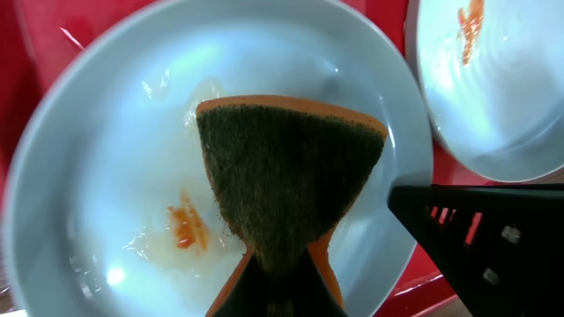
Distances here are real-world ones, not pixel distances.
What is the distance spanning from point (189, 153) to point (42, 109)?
51mm

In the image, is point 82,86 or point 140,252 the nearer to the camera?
point 82,86

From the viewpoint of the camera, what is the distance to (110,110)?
107 millimetres

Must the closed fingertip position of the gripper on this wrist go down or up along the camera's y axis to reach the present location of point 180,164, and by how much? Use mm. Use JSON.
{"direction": "up", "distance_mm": 32}

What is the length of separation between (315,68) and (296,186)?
7.5 centimetres

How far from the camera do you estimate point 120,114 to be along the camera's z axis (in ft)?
0.358

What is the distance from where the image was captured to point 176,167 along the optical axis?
0.400 feet

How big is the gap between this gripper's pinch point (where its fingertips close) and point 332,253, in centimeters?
8.6

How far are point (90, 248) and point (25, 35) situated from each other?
80 mm

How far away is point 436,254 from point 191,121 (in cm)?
13.2

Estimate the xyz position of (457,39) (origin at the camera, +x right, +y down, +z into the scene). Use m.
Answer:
(0.100, -0.069, 0.162)

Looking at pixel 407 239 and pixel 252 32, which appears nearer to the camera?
pixel 252 32

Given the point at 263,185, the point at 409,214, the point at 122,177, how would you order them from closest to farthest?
1. the point at 263,185
2. the point at 122,177
3. the point at 409,214

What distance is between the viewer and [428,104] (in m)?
0.162

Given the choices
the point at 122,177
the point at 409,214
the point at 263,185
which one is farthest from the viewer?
the point at 409,214

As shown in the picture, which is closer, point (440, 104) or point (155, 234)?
point (155, 234)

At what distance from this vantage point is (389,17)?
5.79 inches

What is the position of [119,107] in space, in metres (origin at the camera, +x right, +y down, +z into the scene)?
(-0.062, -0.020, 0.108)

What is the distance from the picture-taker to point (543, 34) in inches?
7.16

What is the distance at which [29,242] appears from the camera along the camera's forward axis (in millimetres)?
99

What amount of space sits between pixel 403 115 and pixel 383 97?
0.050 ft

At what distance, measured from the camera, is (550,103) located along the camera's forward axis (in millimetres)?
198

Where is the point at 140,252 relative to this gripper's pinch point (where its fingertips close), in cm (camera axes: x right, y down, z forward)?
(-6.1, 0.7, 2.9)

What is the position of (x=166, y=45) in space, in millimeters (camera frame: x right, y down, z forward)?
(-44, -43, 107)

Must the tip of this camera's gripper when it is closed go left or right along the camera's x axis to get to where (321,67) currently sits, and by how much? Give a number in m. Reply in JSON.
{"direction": "right", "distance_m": 0.019}

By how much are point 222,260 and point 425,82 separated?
5.64 inches

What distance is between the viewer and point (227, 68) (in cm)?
12.2
